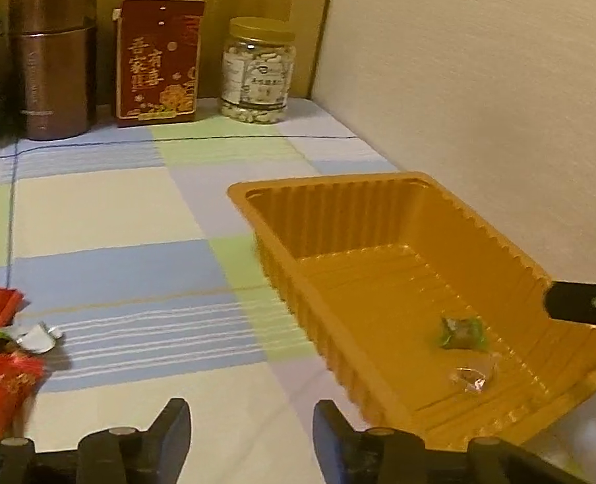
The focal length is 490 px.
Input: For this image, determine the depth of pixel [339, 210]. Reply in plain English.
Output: The depth of pixel [339, 210] is 42.8 centimeters.
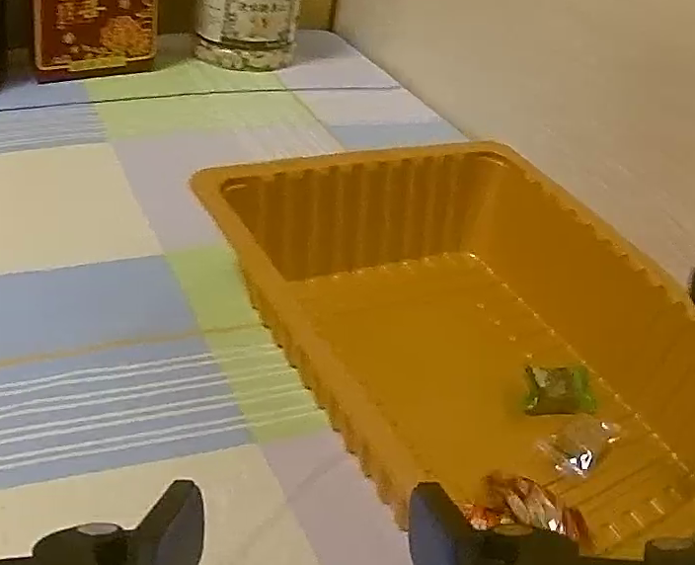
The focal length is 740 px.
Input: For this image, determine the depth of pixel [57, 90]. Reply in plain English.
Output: The depth of pixel [57, 90] is 56.9 centimeters.
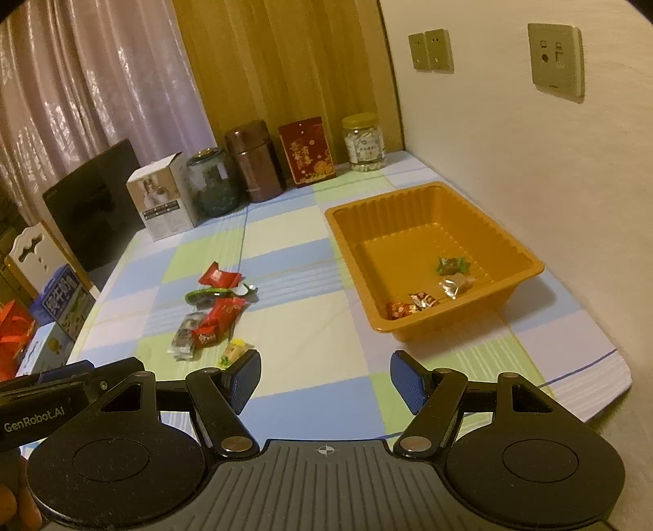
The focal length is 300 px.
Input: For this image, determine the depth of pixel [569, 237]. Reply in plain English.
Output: The depth of pixel [569, 237] is 29.8 centimeters.
